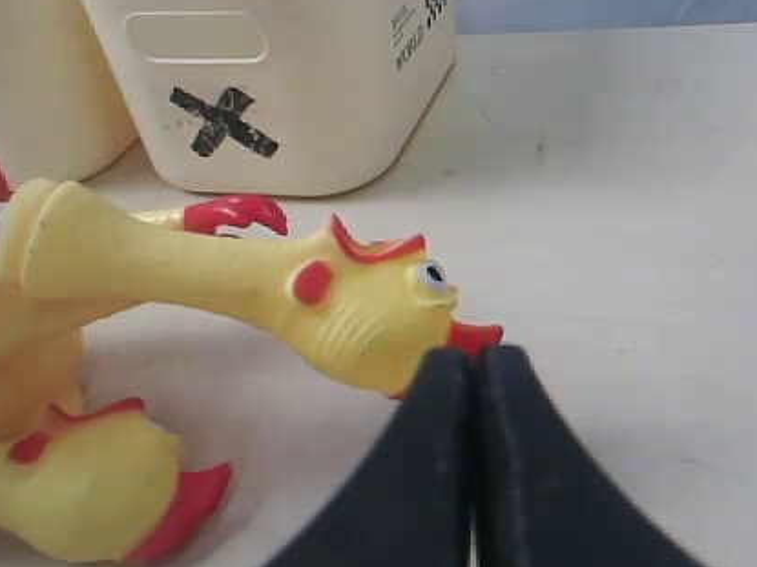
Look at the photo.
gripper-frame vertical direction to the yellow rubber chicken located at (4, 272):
down
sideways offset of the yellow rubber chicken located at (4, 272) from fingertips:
15.1 cm left
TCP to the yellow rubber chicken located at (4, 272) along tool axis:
16.7 cm
